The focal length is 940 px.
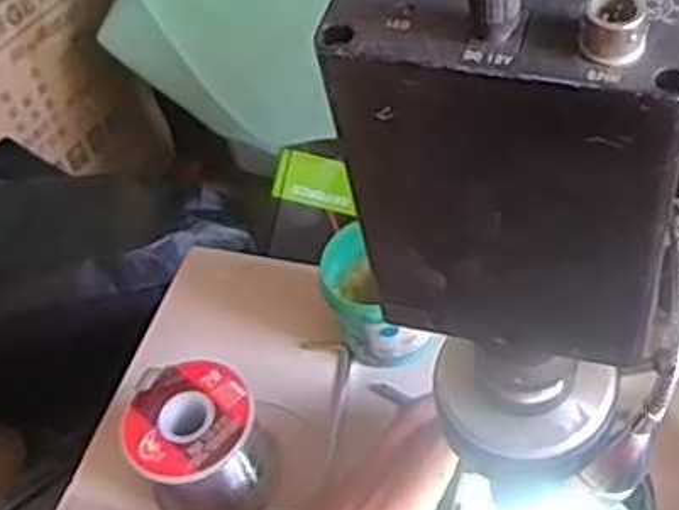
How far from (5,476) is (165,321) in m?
0.458

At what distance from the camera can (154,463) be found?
1.549 feet

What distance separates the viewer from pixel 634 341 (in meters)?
0.208

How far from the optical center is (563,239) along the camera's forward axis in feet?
0.605

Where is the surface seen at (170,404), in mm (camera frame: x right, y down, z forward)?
(-81, 74, 493)

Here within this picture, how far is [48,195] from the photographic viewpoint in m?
0.930

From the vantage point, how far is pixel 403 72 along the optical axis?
159 mm

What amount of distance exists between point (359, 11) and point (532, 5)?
0.099ft

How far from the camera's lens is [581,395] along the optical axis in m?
0.280

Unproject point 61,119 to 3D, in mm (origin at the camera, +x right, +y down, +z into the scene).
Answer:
(-303, -154, 1119)

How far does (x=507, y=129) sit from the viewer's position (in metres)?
0.163

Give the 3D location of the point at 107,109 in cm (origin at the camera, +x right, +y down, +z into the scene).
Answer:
(-27.0, -17.7, 118.8)

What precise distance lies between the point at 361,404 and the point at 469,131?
1.302 ft

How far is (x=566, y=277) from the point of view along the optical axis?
7.72 inches

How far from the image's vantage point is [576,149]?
0.530ft
